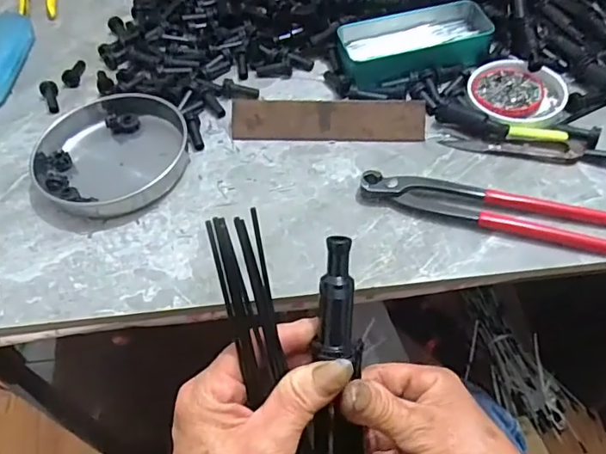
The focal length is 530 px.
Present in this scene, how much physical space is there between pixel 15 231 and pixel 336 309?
33.6 cm

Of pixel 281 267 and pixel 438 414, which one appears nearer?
pixel 438 414

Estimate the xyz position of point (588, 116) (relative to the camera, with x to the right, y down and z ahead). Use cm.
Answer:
(27.8, -10.8, 51.5)

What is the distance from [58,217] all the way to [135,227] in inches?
2.87

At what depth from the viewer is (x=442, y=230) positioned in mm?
432

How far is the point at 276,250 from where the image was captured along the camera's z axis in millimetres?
432

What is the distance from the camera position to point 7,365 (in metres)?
0.602

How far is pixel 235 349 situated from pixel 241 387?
20mm

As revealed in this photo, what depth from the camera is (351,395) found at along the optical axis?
0.280 meters

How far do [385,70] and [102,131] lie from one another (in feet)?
0.969

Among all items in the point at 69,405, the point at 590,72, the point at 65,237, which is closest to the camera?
the point at 65,237

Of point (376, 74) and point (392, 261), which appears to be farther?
point (376, 74)

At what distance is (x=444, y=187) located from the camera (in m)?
0.444

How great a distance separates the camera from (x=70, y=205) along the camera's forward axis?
467 millimetres

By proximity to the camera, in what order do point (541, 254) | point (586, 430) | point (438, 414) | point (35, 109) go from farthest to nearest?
point (586, 430)
point (35, 109)
point (541, 254)
point (438, 414)

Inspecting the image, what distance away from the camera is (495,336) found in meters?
1.155

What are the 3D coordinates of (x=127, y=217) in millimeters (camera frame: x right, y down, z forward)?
(-155, -9, 470)

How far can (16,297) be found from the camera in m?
0.426

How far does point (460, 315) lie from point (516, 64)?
2.523ft

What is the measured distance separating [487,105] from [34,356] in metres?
1.147

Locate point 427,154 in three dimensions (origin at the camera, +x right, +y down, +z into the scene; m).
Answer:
(0.114, -0.067, 0.487)

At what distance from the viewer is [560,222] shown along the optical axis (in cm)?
42.5

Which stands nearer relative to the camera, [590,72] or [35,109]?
[590,72]
